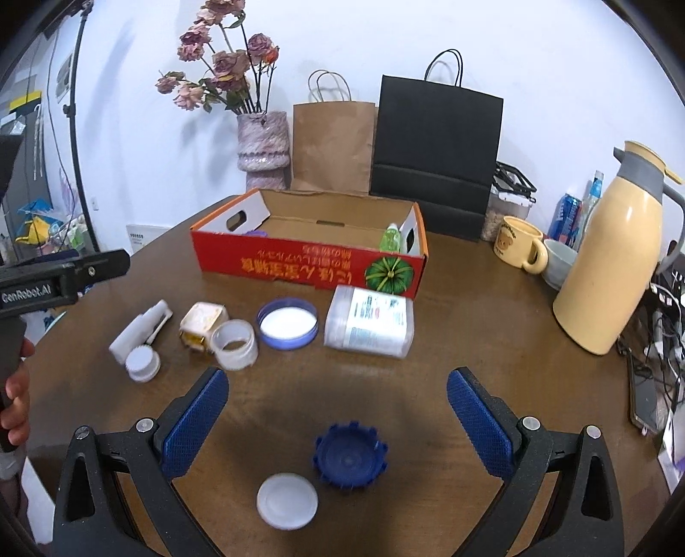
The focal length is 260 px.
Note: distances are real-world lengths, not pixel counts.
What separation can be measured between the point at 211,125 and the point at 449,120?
0.671 metres

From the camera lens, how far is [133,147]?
0.713 meters

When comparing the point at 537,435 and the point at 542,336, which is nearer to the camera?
the point at 537,435

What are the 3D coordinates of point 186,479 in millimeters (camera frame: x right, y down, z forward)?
(-119, 148, 141)

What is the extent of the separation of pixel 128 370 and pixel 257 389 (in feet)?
0.478

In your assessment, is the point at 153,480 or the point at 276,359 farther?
the point at 276,359

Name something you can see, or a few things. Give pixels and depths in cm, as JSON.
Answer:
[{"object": "blue-rimmed round lid", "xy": [288, 324], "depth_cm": 28.8}, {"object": "white labelled plastic canister", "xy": [369, 321], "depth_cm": 24.0}, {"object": "dark blue notched cap", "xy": [350, 459], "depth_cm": 16.9}, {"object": "flat white disc lid", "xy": [287, 500], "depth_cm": 13.3}]

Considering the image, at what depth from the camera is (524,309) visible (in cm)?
33.0

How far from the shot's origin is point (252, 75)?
0.437 metres

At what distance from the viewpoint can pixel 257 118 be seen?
475 mm

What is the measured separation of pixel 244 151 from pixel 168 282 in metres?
0.366

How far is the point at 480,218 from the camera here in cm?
48.6

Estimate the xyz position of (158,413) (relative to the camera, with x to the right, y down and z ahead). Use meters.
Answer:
(-0.168, 0.114, 0.183)

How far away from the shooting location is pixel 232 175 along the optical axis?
706 mm

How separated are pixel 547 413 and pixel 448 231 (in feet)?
1.381

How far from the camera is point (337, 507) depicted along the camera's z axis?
0.141 metres

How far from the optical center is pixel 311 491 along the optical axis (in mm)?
139

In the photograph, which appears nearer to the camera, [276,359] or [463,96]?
[276,359]
